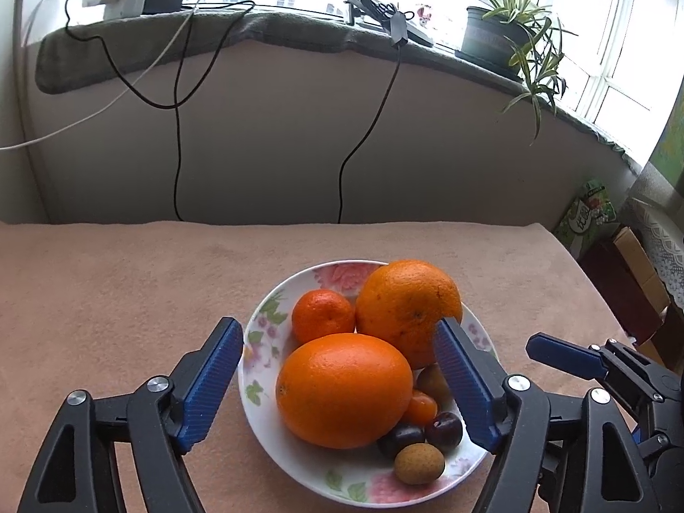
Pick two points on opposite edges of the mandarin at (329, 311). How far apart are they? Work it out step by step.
Actual size ≈ 4.0 cm
Opposite edges: (291, 321), (353, 305)
Size in pixels = √((353 - 291)² + (321 - 305)²) = 64 px
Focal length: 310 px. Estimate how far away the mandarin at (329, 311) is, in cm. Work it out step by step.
Depth = focal length · actual size / size in pixels = 310 · 4.0 / 64 = 19.4 cm
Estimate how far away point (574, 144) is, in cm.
53.1
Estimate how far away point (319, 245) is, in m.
0.295
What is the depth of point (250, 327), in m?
0.178
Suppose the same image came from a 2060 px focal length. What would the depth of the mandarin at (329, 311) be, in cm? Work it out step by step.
Depth = focal length · actual size / size in pixels = 2060 · 4.0 / 64 = 128.8 cm
